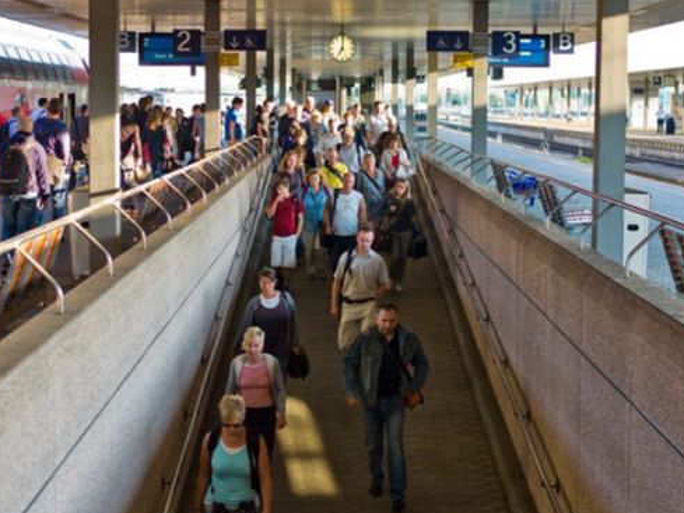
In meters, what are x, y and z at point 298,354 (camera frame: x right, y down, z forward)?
(-0.36, 0.82, 12.12)

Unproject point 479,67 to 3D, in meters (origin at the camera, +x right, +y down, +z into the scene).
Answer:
(2.87, -3.95, 30.50)

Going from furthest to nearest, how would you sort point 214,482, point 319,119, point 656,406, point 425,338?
point 319,119, point 425,338, point 214,482, point 656,406

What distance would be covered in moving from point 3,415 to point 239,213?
15.6m

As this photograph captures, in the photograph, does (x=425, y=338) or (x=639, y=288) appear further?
(x=425, y=338)

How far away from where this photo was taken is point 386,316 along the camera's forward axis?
454 inches

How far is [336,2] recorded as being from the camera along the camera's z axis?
31.3 meters

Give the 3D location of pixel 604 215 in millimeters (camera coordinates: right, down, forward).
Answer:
(2418, -372, 13423)

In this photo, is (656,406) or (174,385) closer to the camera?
(656,406)

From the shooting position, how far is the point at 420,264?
74.0 ft

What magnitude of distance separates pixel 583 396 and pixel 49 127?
940 centimetres

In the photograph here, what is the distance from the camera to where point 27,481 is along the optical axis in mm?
6518

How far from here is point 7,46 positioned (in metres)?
37.2

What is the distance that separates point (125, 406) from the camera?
31.7 ft

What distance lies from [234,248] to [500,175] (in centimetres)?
403

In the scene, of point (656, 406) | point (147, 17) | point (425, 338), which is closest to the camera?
point (656, 406)

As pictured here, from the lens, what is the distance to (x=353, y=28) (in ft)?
137

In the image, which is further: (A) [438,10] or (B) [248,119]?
(B) [248,119]

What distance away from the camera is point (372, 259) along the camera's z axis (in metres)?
13.4

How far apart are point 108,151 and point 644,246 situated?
9.10m

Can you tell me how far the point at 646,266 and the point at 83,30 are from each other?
116 feet

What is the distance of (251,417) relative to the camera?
10564mm

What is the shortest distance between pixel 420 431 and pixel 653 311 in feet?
21.8
